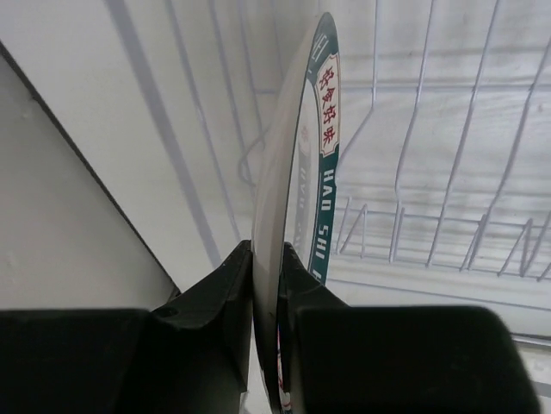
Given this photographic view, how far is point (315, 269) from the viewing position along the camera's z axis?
23.9 centimetres

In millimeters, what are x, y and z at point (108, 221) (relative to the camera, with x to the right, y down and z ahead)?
(-254, 14, 504)

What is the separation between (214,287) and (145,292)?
0.531 meters

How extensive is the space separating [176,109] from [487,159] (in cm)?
25.9

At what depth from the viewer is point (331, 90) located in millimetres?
179

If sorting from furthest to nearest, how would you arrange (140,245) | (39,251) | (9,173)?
(140,245) → (39,251) → (9,173)

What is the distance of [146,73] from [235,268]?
242 millimetres

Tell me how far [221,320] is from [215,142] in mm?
264

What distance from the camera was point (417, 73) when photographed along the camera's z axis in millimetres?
227

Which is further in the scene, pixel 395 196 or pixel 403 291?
pixel 403 291

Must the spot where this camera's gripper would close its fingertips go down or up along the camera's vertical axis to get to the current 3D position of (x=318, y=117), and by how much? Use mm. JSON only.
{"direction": "up", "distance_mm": 66}

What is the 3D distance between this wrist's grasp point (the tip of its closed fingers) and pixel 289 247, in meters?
0.020

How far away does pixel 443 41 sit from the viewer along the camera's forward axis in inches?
8.25

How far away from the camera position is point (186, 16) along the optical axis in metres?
0.242

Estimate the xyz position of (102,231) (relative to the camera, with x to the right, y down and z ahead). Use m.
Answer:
(-0.258, 0.029, 0.491)

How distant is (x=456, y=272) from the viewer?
0.343 m

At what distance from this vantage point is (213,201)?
1.213 ft

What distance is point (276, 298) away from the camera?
10.4cm

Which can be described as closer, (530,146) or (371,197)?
(530,146)

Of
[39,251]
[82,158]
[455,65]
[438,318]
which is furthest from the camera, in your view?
[82,158]

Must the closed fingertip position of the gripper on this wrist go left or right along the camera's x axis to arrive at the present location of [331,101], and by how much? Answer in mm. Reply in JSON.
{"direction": "right", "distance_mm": 35}

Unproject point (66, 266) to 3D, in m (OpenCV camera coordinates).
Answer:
(-0.275, 0.072, 0.435)

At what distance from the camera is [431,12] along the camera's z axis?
20.1 centimetres

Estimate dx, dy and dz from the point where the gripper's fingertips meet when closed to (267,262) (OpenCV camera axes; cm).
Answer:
(0.3, 0.0, -4.4)

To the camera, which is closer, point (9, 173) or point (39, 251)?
point (9, 173)

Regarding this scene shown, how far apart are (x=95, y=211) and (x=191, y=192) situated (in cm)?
20.3

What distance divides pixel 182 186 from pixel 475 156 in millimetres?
280
